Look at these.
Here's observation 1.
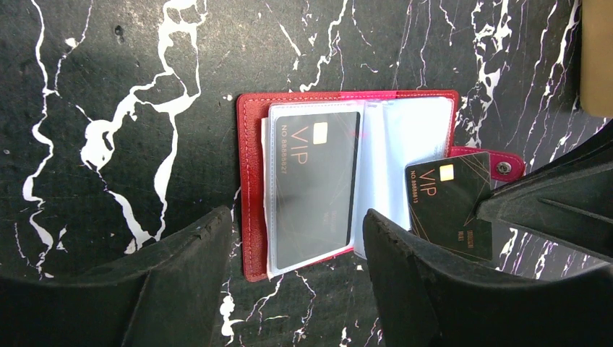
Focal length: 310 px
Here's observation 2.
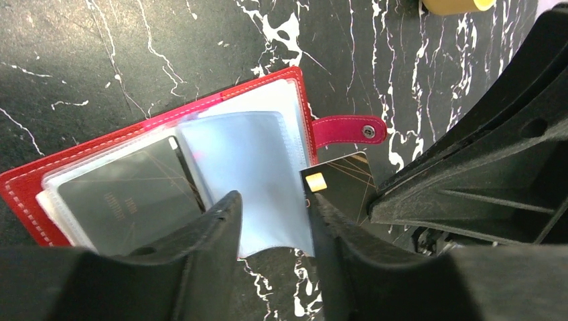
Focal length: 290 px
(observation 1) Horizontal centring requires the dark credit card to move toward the left.
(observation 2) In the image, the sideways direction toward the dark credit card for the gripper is left.
